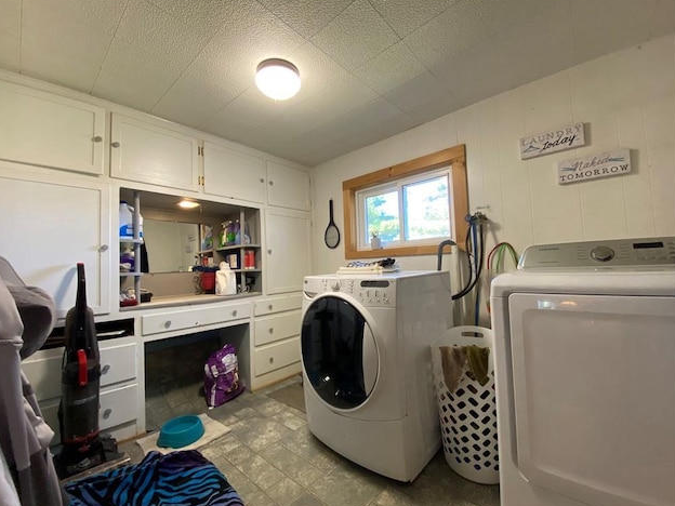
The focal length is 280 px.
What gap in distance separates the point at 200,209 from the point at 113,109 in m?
1.05

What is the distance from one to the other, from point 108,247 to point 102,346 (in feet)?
2.01

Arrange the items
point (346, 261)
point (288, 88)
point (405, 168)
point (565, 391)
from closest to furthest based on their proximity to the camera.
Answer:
1. point (565, 391)
2. point (288, 88)
3. point (405, 168)
4. point (346, 261)

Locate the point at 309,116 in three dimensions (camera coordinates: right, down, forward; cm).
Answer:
(-21, -102, 209)

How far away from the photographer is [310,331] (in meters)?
1.65

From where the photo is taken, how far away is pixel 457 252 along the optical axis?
201 centimetres

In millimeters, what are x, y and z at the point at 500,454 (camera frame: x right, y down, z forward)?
(527, 654, 920)

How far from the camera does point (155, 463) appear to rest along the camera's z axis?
4.27 ft

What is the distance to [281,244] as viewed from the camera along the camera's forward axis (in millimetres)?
2813

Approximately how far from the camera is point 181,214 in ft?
8.82

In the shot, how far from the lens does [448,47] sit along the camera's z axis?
147cm

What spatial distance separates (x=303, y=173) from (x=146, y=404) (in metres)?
2.51

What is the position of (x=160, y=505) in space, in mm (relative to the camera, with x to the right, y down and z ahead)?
(-694, 990, 1102)

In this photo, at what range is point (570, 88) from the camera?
5.42 ft

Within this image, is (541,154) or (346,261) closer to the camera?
(541,154)

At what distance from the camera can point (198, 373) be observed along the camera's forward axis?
107 inches

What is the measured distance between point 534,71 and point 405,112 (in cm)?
79

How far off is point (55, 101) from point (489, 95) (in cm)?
270

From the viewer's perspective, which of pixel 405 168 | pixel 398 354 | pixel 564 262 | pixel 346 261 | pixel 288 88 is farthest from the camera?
pixel 346 261

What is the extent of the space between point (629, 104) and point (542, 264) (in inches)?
45.8

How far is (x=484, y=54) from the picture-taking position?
1.53 metres

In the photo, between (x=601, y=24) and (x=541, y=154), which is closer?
(x=601, y=24)

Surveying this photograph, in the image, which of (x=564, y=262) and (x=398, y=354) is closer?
(x=564, y=262)
